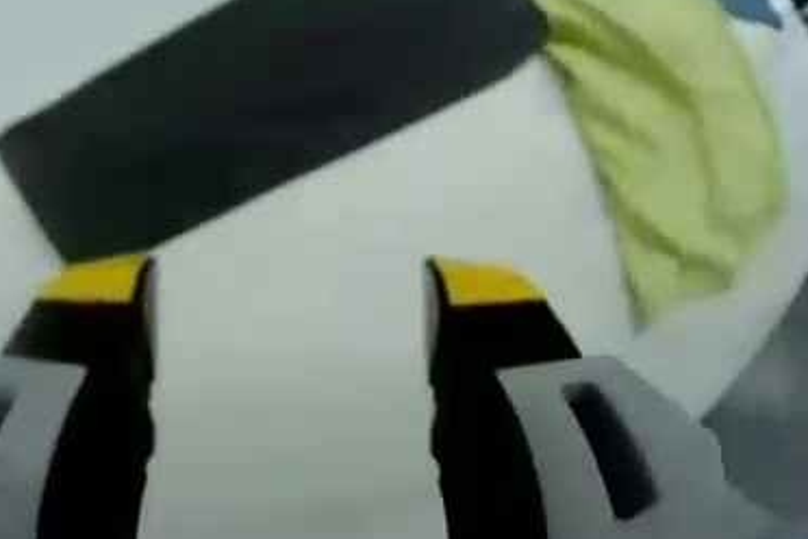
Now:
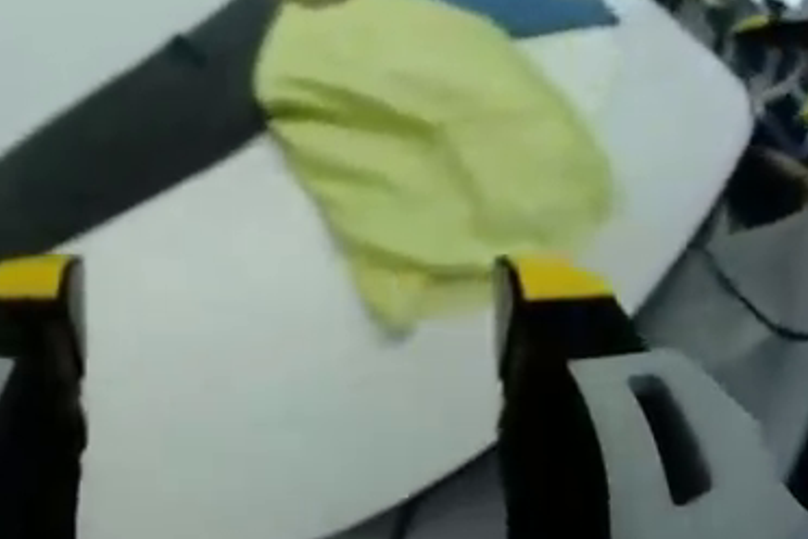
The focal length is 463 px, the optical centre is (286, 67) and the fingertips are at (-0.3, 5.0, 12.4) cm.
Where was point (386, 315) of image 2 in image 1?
[640, 295]
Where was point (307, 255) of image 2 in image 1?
[575, 212]
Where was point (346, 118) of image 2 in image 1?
[619, 58]
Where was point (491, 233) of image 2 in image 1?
[719, 224]
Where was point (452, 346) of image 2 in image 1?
[690, 344]
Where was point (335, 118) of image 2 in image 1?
[609, 55]
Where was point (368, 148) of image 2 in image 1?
[638, 100]
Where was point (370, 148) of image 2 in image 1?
[640, 101]
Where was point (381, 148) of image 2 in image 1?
[648, 103]
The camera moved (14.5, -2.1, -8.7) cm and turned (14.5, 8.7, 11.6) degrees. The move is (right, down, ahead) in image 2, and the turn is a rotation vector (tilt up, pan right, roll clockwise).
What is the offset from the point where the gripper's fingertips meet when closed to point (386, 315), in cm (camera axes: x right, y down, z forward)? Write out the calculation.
Match in image 1: (640, 295)
Lens distortion: too large to triangulate
Estimated depth ~ 26.6 cm
Right of the camera ~ 6.5 cm
Down from the camera ~ 16.1 cm
Offset = (right, down, depth) - fingertips = (6.5, 16.1, 26.6) - (-0.3, 5.0, 12.4) = (6.8, 11.1, 14.2) cm
Between the fingers? no
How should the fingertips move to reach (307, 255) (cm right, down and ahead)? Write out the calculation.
Match in image 1: (575, 212)
Lens distortion: too large to triangulate
Estimated depth ~ 29.9 cm
Right of the camera ~ 1.5 cm
Down from the camera ~ 12.9 cm
Offset = (right, down, depth) - fingertips = (1.5, 12.9, 29.9) - (-0.3, 5.0, 12.4) = (1.8, 7.9, 17.5) cm
Between the fingers? no
